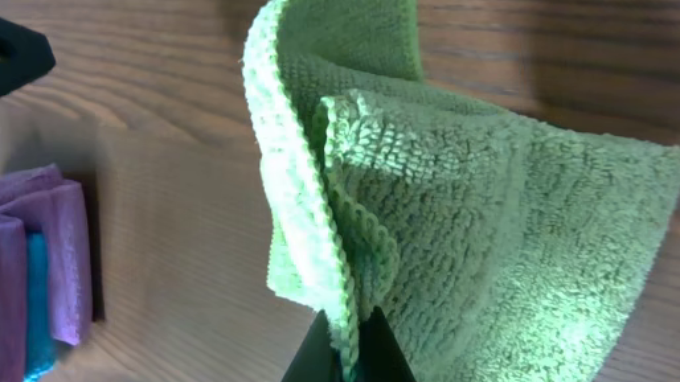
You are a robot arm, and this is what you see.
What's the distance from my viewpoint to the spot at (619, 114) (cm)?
~16.9 centimeters.
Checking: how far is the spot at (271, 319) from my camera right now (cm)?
~25.9 centimeters.
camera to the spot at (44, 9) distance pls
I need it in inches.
~14.6 inches.
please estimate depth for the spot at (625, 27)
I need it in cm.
~16.7 centimeters.
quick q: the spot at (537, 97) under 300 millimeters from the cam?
Yes.
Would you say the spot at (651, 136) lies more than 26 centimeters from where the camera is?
No.
